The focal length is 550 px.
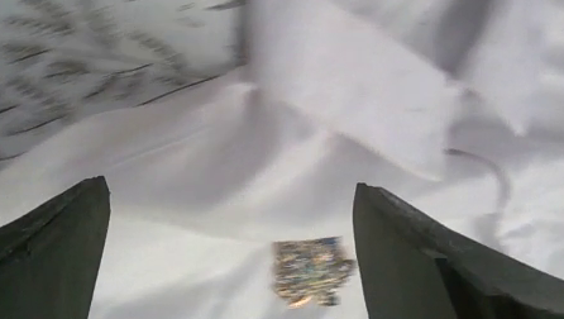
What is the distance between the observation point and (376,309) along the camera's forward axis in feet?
0.429

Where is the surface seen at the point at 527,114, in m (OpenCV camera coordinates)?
(0.128, -0.024, 0.294)

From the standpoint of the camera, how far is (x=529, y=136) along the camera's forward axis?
30.0 centimetres

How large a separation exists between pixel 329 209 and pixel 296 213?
16 millimetres

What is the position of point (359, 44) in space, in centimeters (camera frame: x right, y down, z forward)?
(3.2, -4.7, 22.6)

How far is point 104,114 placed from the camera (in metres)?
0.204

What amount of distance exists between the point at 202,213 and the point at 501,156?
16.8 cm

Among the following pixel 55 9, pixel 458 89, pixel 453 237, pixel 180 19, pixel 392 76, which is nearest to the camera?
pixel 453 237

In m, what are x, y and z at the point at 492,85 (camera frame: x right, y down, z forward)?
(0.102, -0.037, 0.272)

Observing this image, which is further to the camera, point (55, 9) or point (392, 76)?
point (392, 76)

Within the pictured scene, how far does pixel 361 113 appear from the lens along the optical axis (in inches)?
9.08

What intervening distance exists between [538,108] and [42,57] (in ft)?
0.810

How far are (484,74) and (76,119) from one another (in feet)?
0.618

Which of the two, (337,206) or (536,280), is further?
(337,206)

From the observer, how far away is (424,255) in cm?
9.7

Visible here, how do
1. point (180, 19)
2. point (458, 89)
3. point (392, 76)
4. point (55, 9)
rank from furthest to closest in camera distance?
point (458, 89) > point (392, 76) > point (180, 19) > point (55, 9)

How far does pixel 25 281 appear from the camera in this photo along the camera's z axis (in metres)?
0.092

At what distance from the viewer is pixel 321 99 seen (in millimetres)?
222

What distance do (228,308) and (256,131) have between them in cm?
8.0

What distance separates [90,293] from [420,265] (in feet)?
0.263

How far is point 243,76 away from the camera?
22.3 centimetres

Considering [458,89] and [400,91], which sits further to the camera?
[458,89]

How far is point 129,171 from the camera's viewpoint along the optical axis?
211 mm
